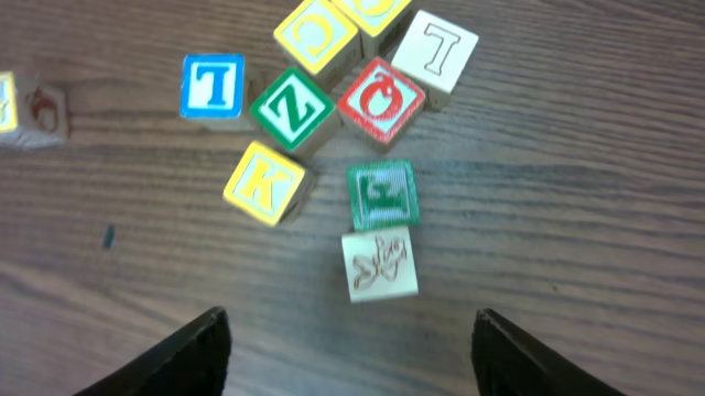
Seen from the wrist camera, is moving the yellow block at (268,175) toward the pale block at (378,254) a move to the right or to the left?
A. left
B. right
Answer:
B.
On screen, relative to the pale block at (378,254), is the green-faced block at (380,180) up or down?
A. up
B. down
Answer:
A.
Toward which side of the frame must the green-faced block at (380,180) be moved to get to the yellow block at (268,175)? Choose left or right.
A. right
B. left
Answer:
B.
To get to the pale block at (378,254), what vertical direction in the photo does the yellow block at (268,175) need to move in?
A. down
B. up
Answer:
A.
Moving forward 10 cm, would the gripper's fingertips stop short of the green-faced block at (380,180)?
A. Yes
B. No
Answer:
B.
